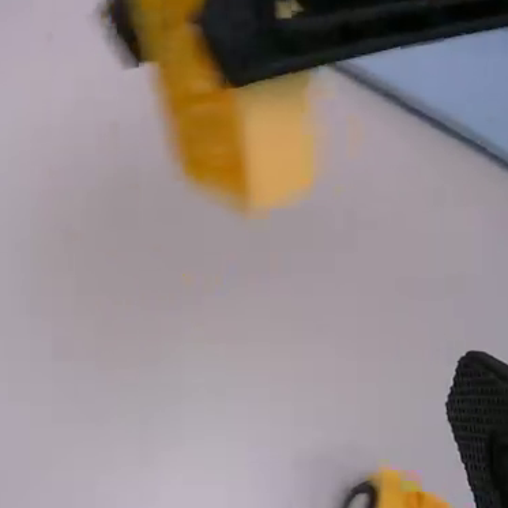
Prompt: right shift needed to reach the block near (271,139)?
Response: yes

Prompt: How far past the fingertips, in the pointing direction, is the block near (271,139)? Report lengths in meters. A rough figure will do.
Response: Roughly 0.03 meters ahead of the tips.

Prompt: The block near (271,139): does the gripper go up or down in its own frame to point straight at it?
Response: It's up in the gripper's frame.

